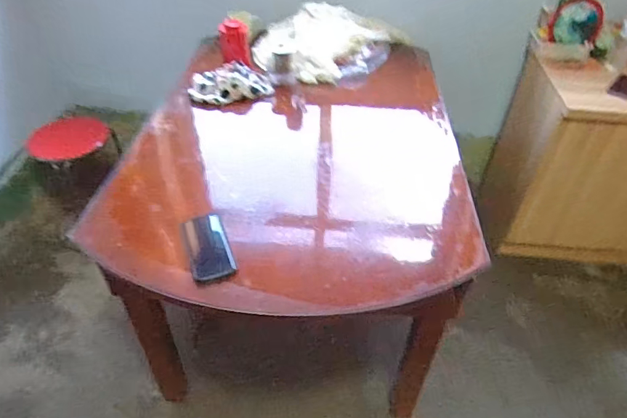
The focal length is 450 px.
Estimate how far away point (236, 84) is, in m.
1.32
